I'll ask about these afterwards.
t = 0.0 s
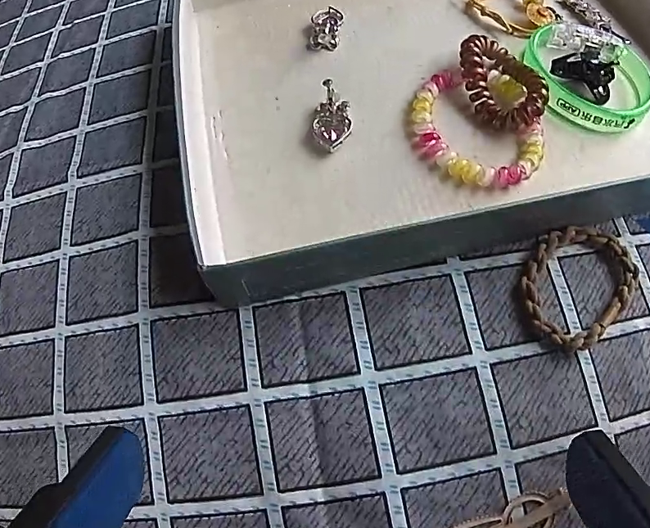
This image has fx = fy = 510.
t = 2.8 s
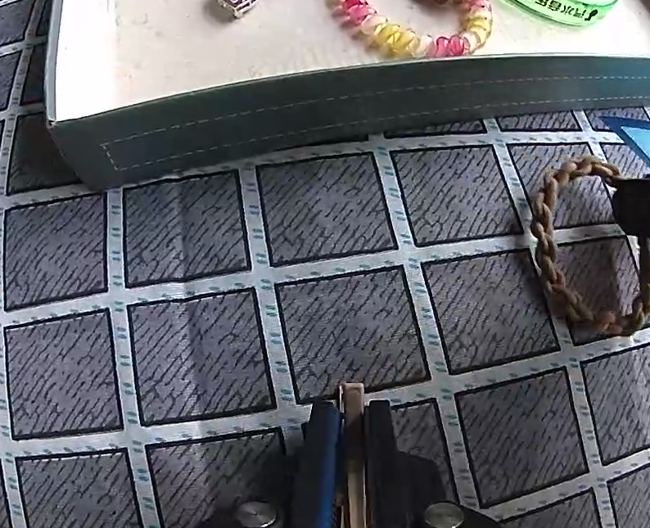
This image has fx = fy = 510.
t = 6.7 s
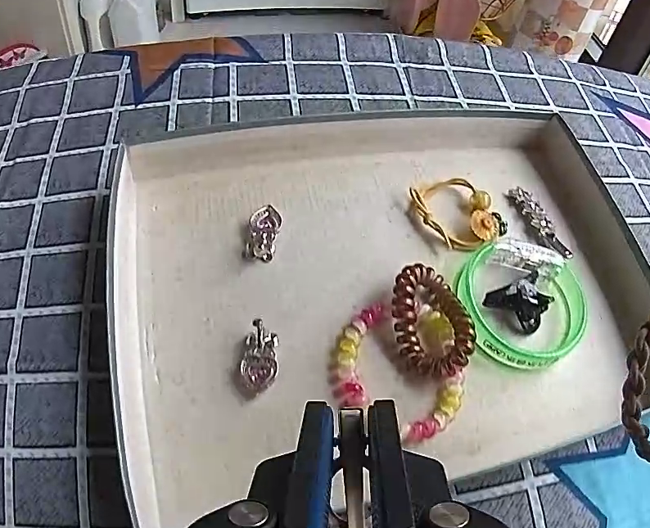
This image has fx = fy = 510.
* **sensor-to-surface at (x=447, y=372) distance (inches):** 9.2
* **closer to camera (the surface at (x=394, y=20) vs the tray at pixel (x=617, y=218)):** tray at pixel (x=617, y=218)
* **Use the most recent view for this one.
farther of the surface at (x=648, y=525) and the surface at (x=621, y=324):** surface at (x=621, y=324)
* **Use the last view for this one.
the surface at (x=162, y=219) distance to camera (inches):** 11.0
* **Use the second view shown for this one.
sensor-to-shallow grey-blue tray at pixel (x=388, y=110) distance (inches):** 5.9
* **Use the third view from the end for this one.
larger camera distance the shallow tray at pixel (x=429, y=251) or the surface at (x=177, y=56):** surface at (x=177, y=56)
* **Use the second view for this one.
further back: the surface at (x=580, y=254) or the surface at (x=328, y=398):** surface at (x=580, y=254)
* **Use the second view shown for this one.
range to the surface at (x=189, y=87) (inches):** 6.3
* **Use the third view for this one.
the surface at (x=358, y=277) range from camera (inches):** 10.6
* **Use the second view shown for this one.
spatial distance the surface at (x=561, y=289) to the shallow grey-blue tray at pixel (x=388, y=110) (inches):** 3.0
